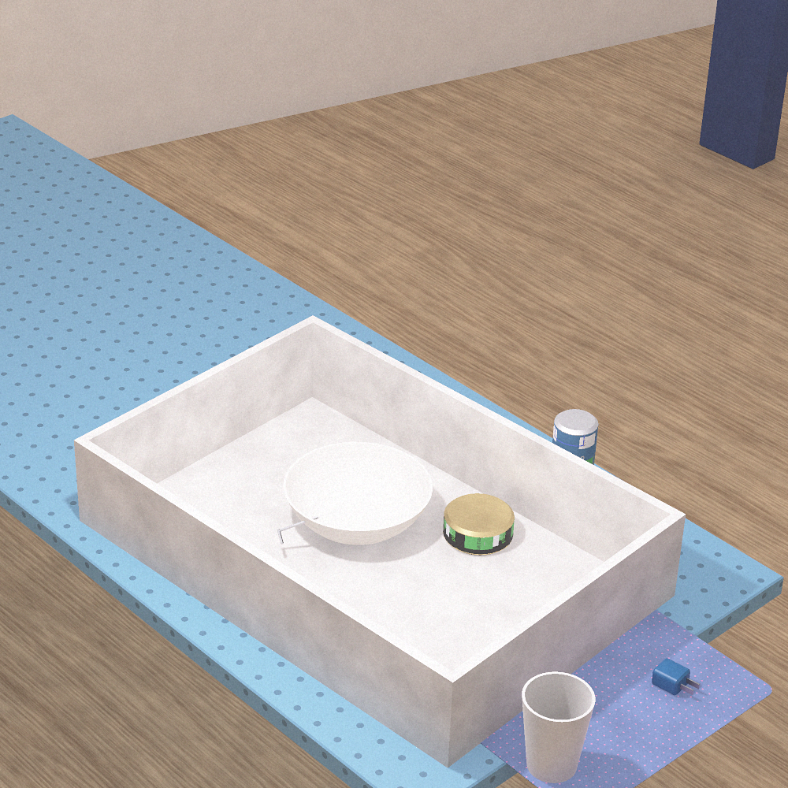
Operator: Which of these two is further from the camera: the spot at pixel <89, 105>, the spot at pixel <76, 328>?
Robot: the spot at pixel <89, 105>
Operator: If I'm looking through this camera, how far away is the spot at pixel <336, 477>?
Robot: 2.52 m
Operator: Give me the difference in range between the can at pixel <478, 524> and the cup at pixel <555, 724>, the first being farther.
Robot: 0.36 m
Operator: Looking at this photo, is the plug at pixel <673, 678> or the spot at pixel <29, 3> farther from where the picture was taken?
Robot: the spot at pixel <29, 3>
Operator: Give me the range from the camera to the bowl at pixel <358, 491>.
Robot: 2.52 m
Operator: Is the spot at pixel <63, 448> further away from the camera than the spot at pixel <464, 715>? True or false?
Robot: true
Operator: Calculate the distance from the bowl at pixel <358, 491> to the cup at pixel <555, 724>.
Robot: 0.54 m
